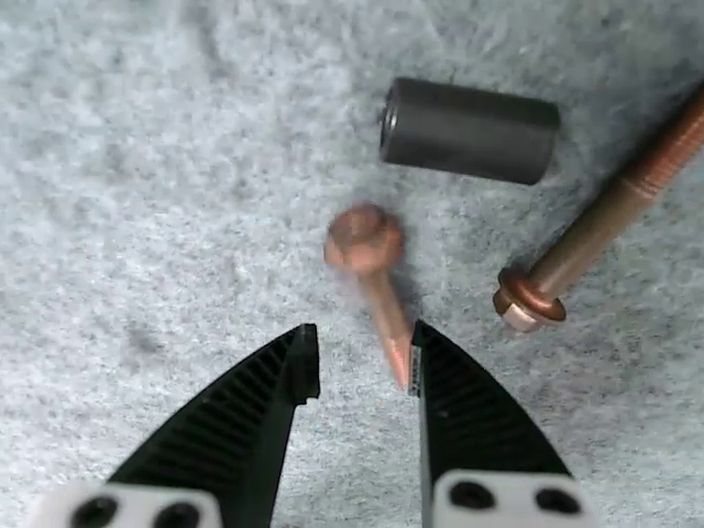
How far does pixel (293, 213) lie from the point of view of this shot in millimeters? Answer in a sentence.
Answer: The estimated depth of pixel (293, 213) from the camera is 134 mm.
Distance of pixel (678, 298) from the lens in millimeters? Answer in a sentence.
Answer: The scene depth at pixel (678, 298) is 148 mm.
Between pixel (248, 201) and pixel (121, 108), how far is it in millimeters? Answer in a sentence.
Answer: The actual distance between pixel (121, 108) and pixel (248, 201) is close to 37 mm.
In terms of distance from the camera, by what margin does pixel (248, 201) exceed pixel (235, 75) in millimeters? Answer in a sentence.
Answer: Relative to pixel (235, 75), pixel (248, 201) is further back by 22 mm.
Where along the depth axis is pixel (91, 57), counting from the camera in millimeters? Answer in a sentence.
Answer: Relative to the camera, pixel (91, 57) sits at a depth of 109 mm.
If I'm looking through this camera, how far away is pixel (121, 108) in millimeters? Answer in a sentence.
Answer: The camera sees pixel (121, 108) at a depth of 116 mm.
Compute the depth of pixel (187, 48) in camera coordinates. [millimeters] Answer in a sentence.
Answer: Measured from the camera, pixel (187, 48) is 107 mm away.
